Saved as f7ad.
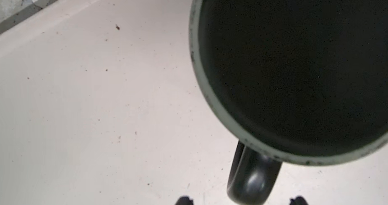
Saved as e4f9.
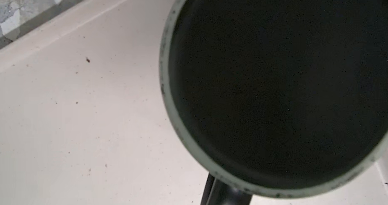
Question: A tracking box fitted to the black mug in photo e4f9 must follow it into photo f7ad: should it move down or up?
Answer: Up

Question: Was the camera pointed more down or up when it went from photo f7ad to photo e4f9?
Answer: Up

